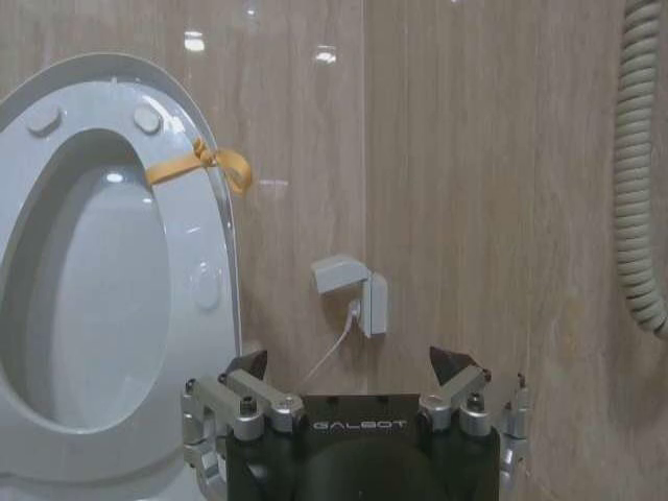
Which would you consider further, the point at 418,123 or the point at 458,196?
the point at 418,123

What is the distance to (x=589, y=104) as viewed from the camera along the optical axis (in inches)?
12.47

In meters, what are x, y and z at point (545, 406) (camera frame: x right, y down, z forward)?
(0.233, 0.127, 0.375)

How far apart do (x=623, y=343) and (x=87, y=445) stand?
579mm

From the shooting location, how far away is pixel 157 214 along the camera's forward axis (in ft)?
1.69

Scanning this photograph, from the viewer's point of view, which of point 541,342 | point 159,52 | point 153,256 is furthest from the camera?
point 159,52

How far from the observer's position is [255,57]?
0.80 meters

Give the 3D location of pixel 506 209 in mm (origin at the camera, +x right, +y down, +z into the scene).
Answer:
(214, -44, 424)

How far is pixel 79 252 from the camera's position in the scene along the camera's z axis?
0.48 m

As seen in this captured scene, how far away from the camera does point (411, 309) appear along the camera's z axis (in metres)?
0.68

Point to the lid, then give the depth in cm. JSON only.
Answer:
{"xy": [94, 291], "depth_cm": 48.5}

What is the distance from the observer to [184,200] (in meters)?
0.46

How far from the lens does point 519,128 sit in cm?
40.1

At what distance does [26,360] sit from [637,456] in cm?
67.1

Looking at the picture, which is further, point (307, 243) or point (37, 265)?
point (307, 243)

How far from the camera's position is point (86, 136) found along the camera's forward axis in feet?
1.56

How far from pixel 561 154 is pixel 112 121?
58.5 centimetres

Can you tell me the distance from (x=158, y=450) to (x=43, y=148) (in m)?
0.35
